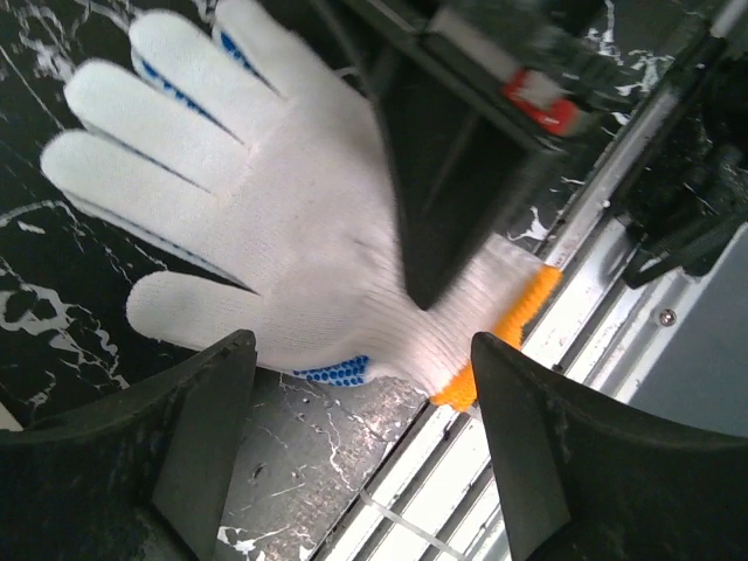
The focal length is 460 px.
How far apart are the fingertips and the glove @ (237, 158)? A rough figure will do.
Distance from the fingertips to the glove: 5 inches.

